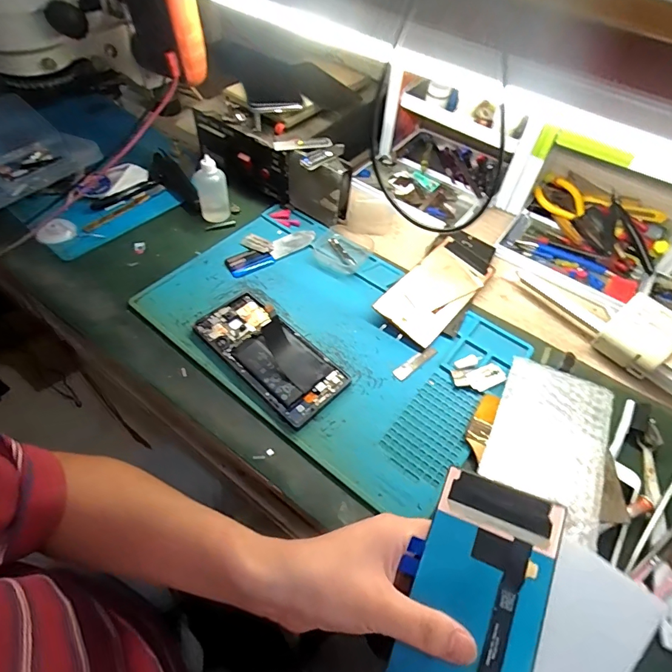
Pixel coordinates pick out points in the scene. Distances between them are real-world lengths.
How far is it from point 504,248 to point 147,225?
18.13 inches

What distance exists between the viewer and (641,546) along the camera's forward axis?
33.1 centimetres

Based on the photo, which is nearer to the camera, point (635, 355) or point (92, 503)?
point (92, 503)

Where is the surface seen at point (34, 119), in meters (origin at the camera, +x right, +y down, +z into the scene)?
(-0.427, -0.306, 0.594)

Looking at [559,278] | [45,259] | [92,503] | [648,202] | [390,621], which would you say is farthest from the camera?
[648,202]

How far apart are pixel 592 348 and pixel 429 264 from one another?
0.679ft

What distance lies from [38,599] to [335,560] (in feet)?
0.62

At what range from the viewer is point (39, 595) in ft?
0.88

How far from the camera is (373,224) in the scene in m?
0.56

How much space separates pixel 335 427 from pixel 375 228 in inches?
11.40

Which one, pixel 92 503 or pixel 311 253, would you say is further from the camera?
pixel 311 253

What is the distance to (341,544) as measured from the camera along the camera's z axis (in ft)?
0.88

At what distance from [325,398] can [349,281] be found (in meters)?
0.15

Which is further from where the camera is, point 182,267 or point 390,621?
point 182,267

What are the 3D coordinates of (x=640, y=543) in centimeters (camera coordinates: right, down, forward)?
(24.1, 16.4, 33.3)

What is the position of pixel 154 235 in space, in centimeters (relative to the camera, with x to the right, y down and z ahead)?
(-22.5, -12.5, 52.2)

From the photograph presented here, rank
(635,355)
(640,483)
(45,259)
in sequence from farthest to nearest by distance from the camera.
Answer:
(45,259) → (635,355) → (640,483)

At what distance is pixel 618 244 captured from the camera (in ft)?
1.76

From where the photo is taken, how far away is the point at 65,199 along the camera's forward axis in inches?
20.15

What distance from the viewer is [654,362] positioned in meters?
0.41

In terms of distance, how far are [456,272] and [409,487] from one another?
266mm

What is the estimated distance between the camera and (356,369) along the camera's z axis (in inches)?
16.90

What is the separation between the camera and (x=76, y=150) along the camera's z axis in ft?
1.83
